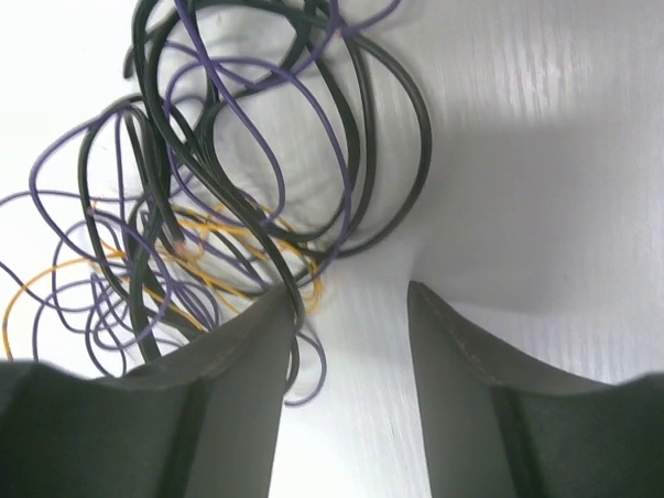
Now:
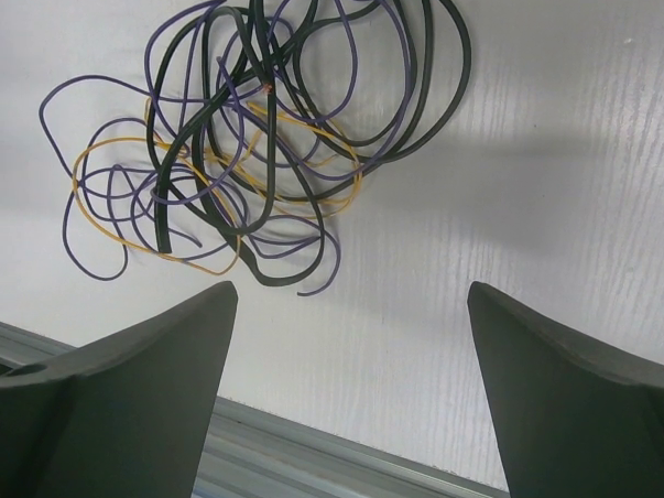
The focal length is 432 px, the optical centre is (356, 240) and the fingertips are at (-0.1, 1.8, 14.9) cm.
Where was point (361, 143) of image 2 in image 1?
[311, 236]
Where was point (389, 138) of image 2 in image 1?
[343, 226]
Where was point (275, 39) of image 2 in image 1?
[186, 122]
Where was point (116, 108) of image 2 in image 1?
[59, 219]
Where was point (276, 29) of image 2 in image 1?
[186, 107]
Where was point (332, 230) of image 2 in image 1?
[308, 331]
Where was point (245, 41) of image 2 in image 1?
[151, 135]
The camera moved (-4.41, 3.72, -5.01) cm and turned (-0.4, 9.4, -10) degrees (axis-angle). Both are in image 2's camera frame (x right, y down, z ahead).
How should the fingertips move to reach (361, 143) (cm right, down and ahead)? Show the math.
Match in image 1: (311, 236)
Lens distortion: small
Without the rotation = (311, 236) rotated by (0.4, -9.4, 10) degrees = (240, 219)
Parallax in x = 240 - 361 = -121 px
Pixels from centre = 240 - 356 = -116 px
Depth = (focal length * move right - pixels from centre * move ahead) / parallax = (432 * (-4.41) - (-116) * (-5.01)) / (-121) = (-1905.12 - 581.16) / (-121) = -2486.28 / (-121) = 20.5 cm
Right of the camera = (x - centre x) * depth / focal length = (361 - 356) * 20.5 / 432 = 0.2 cm
Down from the camera = (y - centre y) * depth / focal length = (143 - 240) * 20.5 / 432 = -4.6 cm
From the fingertips = (right, down, depth) - fingertips = (0.2, -4.6, 20.5) - (-0.1, 1.8, 14.9) = (0.3, -6.4, 5.6) cm
Between the fingers? no
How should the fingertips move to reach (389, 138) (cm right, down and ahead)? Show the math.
Match in image 1: (343, 226)
Lens distortion: small
Without the rotation = (343, 226) rotated by (0.4, -9.4, 10) degrees = (274, 214)
Parallax in x = 274 - 389 = -115 px
Pixels from centre = 274 - 356 = -82 px
Depth = (focal length * move right - pixels from centre * move ahead) / parallax = (432 * (-4.41) - (-82) * (-5.01)) / (-115) = (-1905.12 - 410.82) / (-115) = -2315.94 / (-115) = 20.1 cm
Right of the camera = (x - centre x) * depth / focal length = (389 - 356) * 20.1 / 432 = 1.5 cm
Down from the camera = (y - centre y) * depth / focal length = (138 - 240) * 20.1 / 432 = -4.7 cm
From the fingertips = (right, down, depth) - fingertips = (1.5, -4.7, 20.1) - (-0.1, 1.8, 14.9) = (1.6, -6.5, 5.2) cm
Between the fingers? no
